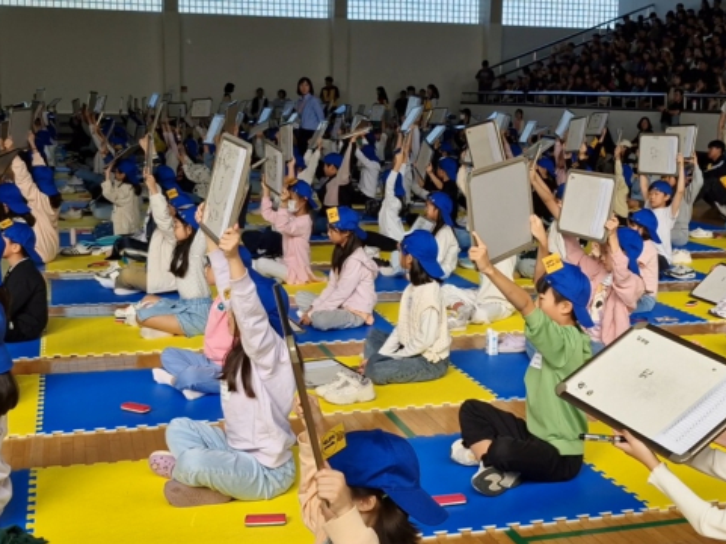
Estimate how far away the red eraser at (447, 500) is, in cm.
570.3
